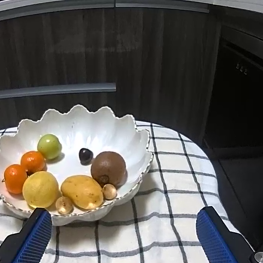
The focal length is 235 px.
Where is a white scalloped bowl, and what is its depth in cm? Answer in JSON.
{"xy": [82, 123], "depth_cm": 50.1}
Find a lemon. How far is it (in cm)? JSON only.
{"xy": [40, 190], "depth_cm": 33.0}
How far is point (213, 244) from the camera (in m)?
0.092
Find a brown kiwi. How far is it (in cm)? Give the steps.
Pixel: (109, 169)
Edges: (90, 166), (127, 172)
Size in the image = √((127 - 90)² + (172 - 166)²) = 37 px
Physical size ≈ 6.1 cm
Distance from the camera = focal length · physical size / size in the image = 235 · 6.1 / 37 = 38.7 cm
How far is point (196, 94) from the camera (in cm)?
96.5
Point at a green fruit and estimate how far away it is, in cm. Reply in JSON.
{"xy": [49, 146], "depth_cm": 43.0}
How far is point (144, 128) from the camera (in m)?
0.558
